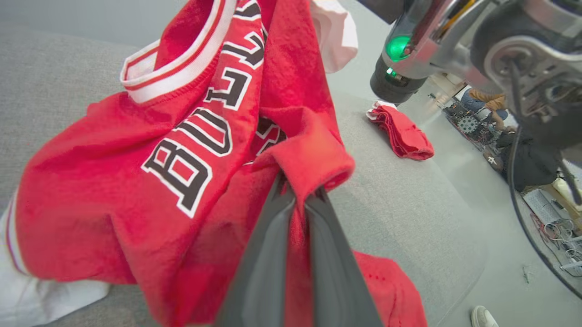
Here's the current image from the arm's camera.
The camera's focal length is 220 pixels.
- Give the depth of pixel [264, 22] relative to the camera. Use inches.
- It's about 6.0 inches away.
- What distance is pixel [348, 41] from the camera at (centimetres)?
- It's 14.1 centimetres away.
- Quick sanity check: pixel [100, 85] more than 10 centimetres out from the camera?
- yes
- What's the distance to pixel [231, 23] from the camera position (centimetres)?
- 14.8 centimetres or so.
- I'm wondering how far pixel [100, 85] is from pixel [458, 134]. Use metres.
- ~2.751 metres
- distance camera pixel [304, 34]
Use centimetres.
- Approximately 13.9 centimetres.
